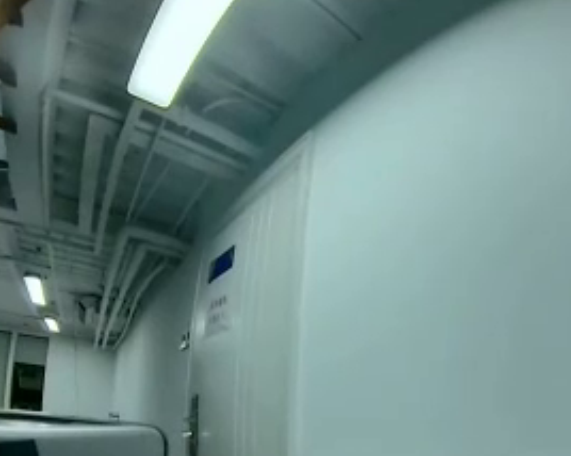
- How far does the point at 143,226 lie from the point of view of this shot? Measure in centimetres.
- 215.8 centimetres
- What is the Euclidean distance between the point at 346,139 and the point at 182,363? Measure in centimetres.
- 134.8 centimetres
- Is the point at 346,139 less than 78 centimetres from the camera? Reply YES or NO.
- NO
